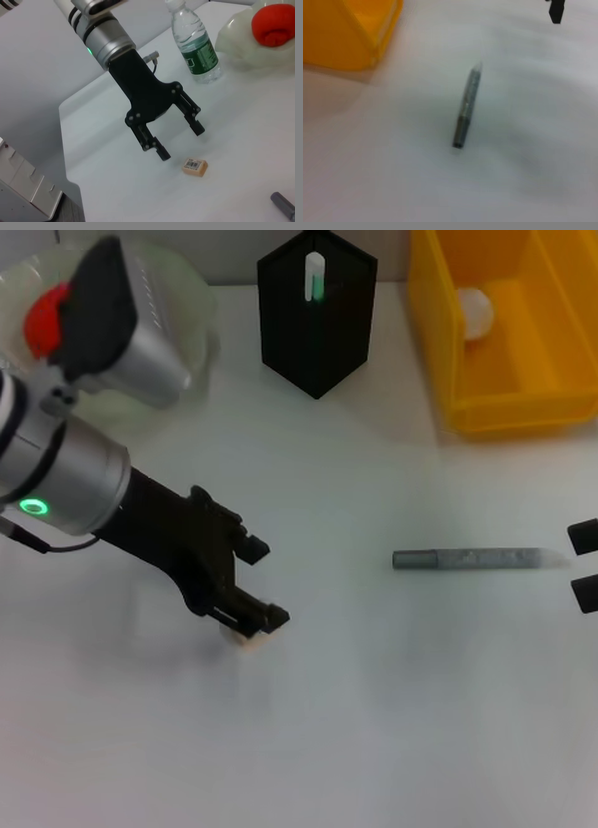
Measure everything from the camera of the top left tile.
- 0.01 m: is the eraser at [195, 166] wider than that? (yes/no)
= Yes
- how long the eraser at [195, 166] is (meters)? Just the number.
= 0.033
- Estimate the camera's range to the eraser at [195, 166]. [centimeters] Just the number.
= 40.0
